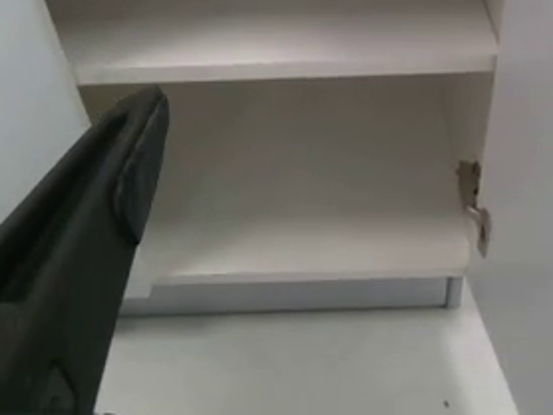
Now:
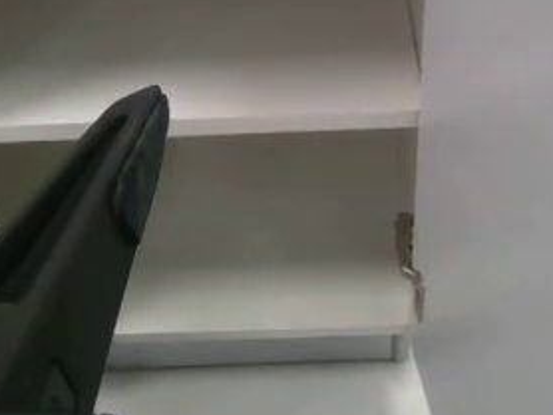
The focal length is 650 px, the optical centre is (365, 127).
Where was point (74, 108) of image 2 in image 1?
[185, 53]
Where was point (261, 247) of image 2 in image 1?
[326, 199]
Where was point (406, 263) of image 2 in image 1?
[471, 203]
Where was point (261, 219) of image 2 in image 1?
[324, 174]
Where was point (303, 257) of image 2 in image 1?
[365, 207]
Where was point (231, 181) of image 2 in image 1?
[293, 141]
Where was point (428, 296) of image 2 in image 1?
[493, 234]
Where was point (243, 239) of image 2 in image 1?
[308, 192]
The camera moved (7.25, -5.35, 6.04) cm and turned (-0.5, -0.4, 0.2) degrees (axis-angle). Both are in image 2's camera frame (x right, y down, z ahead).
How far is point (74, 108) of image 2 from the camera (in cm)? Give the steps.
In image 1: (185, 53)
Lens distortion: small
With the camera's turn undone = (185, 53) rotated by (0.5, 0.4, -0.2) degrees = (189, 48)
Shift in x = 189 - 74 = 115 px
Pixels from centre = 189 - 365 = -176 px
Depth = (focal length * move right - pixels from centre * move ahead) / shift = (650 * 7.25 - (-176) * 6.04) / 115 = (4712.5 - (-1063.04)) / 115 = 5775.54 / 115 = 50.2 cm
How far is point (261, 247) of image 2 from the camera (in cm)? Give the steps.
In image 1: (326, 199)
Lens distortion: small
With the camera's turn undone = (326, 199) rotated by (0.5, 0.4, -0.2) degrees = (331, 193)
Shift in x = 331 - 261 = 70 px
Pixels from centre = 331 - 365 = -34 px
Depth = (focal length * move right - pixels from centre * move ahead) / shift = (650 * 7.25 - (-34) * 6.04) / 70 = (4712.5 - (-205.36)) / 70 = 4917.86 / 70 = 70.3 cm
